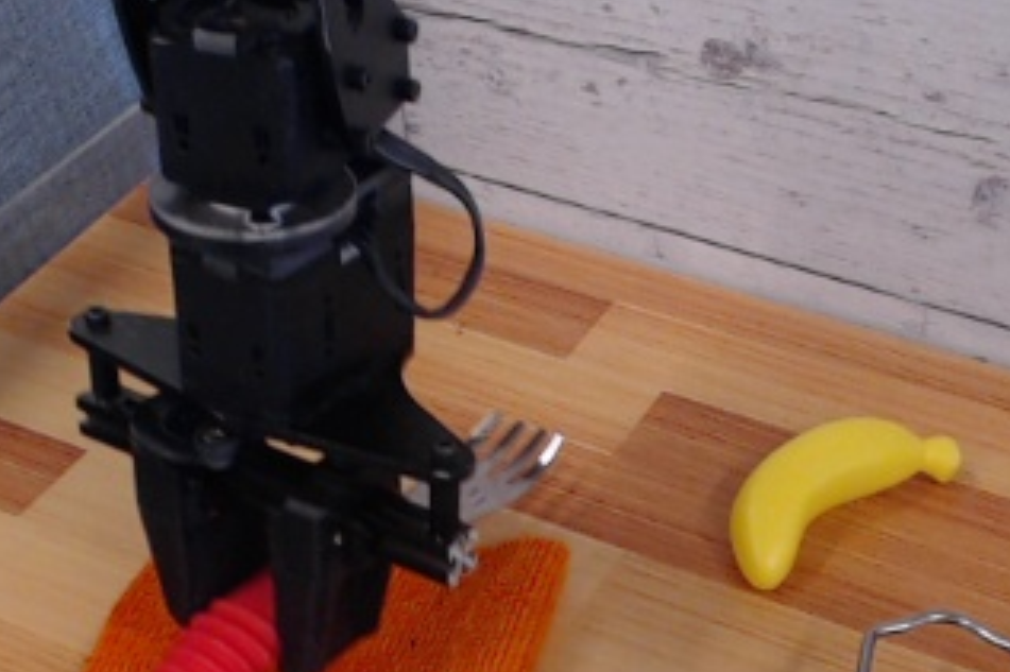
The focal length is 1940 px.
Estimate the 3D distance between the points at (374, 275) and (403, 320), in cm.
1.8
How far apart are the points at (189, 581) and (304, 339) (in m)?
0.075
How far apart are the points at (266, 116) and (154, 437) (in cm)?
8.7
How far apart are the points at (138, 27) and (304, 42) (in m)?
0.033
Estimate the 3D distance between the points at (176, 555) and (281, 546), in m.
0.035
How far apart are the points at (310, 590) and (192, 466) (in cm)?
4.0
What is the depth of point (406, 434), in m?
0.395
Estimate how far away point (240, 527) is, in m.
0.444
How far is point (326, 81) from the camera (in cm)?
35.3
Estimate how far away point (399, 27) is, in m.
0.376
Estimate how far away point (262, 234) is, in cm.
36.4
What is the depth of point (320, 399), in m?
0.401
